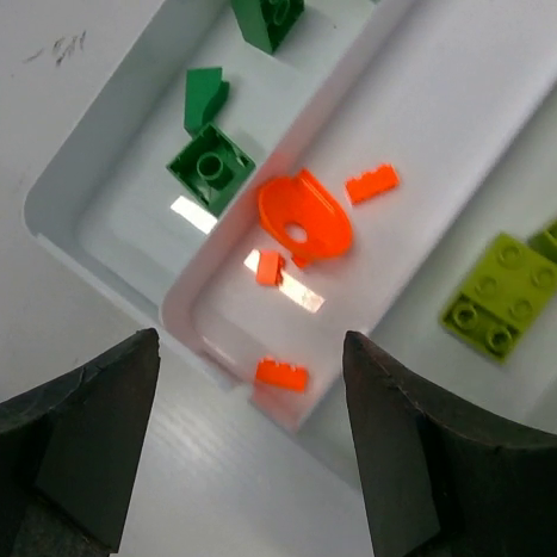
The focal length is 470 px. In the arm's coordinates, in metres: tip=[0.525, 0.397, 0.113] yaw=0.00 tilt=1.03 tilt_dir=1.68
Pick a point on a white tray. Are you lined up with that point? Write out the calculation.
White tray: pixel (438, 107)
Where the gripper would land, going straight down: (288, 345)
Offset right in the picture: about 0.076 m
Offset up in the picture: about 0.114 m
Picture right, in the arm's axes = (cos(yaw), sin(yaw)) = (cos(0.00), sin(0.00)) = (1.000, 0.000)
Picture up, in the arm's axes = (-sin(yaw), cos(yaw)) = (0.000, 1.000)
Move = offset right * picture right + offset up * picture up = 0.076 * (1.000, 0.000) + 0.114 * (0.000, 1.000) = (0.076, 0.114) m
New position = tip + move = (0.525, 0.397) + (0.076, 0.114) = (0.601, 0.511) m
Distance to move = sqrt(0.076^2 + 0.114^2) = 0.137 m
Lined up (within 0.02 m)? 0.137 >= 0.02, so no
